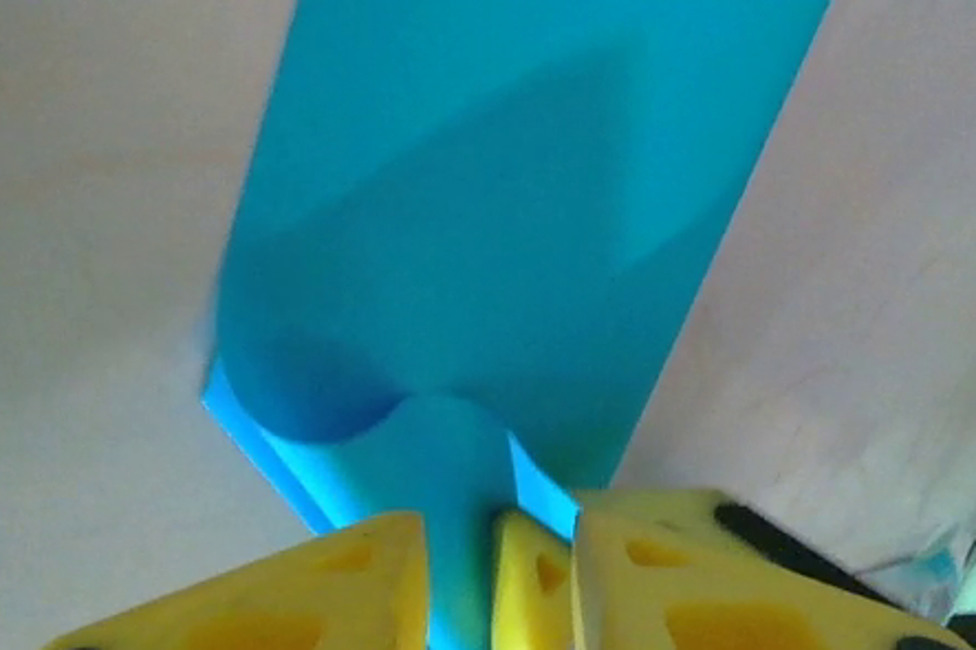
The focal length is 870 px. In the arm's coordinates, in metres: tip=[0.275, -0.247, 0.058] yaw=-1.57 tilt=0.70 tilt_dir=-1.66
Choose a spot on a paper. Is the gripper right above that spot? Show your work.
Paper: pixel (549, 82)
Where the gripper would land: (315, 383)
Offset right in the image ≈ 0.041 m
Offset up in the image ≈ 0.034 m
Image right, in the arm's axes = (cos(yaw), sin(yaw)) = (cos(-1.57), sin(-1.57)) = (0.001, -1.000)
Image up, in the arm's axes = (-sin(yaw), cos(yaw)) = (1.000, 0.001)
Move = offset right × image right + offset up × image up = 0.041 × (0.001, -1.000) + 0.034 × (1.000, 0.001) = (0.034, -0.041) m
New position = tip + move = (0.275, -0.247) + (0.034, -0.041) = (0.309, -0.288) m
Distance to move = √(0.034² + (-0.041)²) = 0.053 m
Lined up (within 0.02 m)? 0.053 ≥ 0.02, so no
